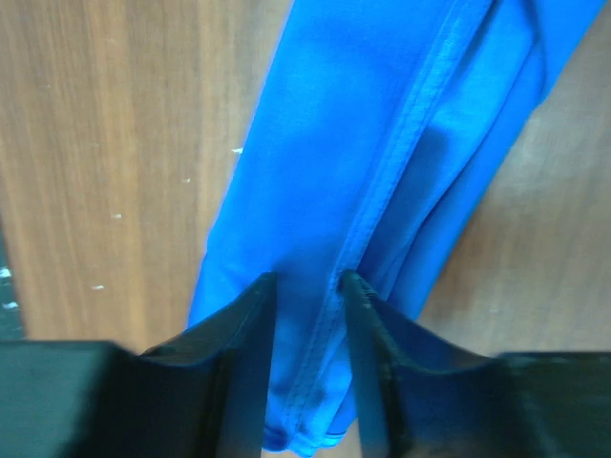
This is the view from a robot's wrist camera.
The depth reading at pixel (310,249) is 14 cm.
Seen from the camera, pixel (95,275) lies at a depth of 21 cm.
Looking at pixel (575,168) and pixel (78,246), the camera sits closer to pixel (575,168).
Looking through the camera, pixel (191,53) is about 15 cm away.
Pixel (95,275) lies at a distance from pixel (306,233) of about 14 cm.
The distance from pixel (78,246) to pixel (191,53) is 12 cm.
